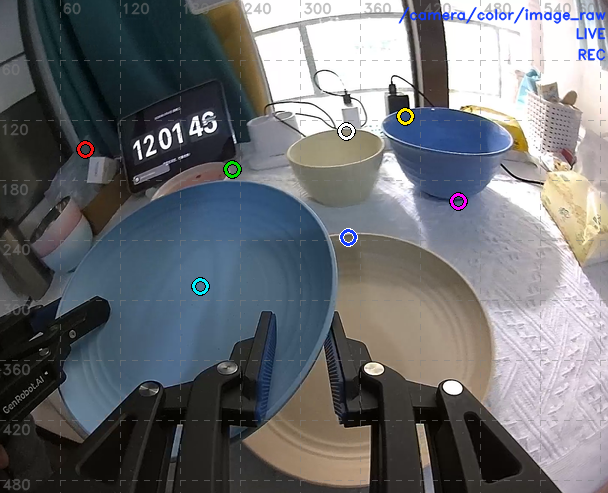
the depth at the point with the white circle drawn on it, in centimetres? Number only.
33.3
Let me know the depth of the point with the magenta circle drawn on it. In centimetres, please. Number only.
27.8
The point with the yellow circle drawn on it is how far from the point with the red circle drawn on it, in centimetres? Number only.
58.3
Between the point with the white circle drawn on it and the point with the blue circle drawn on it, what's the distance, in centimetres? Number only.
18.7
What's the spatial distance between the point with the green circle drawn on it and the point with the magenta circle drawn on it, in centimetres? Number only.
37.4
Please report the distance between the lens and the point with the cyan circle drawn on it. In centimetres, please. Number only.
15.5
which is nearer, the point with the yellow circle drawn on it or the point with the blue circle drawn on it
point with the blue circle drawn on it
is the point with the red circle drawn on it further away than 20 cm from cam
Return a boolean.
True
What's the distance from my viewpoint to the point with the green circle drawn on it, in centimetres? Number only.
45.1
